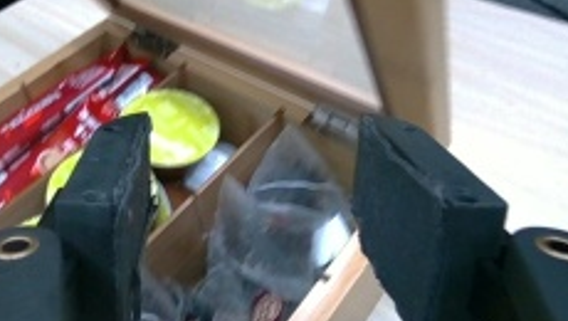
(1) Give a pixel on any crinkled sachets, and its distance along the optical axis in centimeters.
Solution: <245, 255>, 24 centimetres
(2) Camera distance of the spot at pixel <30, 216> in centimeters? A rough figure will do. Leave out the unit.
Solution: 25
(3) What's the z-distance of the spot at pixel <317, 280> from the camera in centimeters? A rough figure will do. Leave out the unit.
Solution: 23
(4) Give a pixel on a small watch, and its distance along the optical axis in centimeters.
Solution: small watch not visible
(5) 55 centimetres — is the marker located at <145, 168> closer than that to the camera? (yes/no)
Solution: not found
